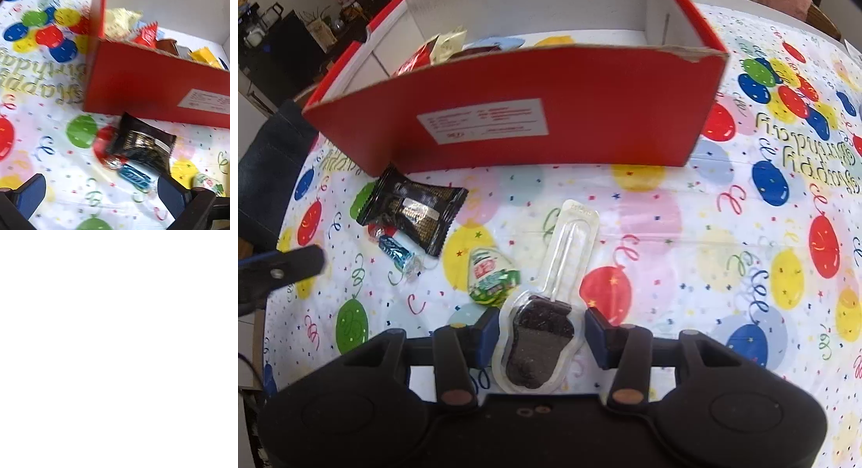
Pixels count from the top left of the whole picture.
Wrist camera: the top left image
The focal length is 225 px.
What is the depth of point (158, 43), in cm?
26.9
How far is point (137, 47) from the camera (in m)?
0.169
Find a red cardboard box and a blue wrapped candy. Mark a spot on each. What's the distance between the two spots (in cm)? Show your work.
Red cardboard box: pixel (165, 92), depth ~ 21.8 cm
Blue wrapped candy: pixel (134, 176), depth ~ 22.8 cm
Offset across the image ~ 9.2 cm
Depth offset = 22.8 - 21.8 = 1.0 cm
Total distance = sqrt(offset across the image**2 + depth offset**2) = sqrt(9.2**2 + 1.0**2) = 9.3 cm
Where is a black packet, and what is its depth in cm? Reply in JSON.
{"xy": [143, 139], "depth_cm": 22.8}
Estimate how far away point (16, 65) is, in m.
0.275
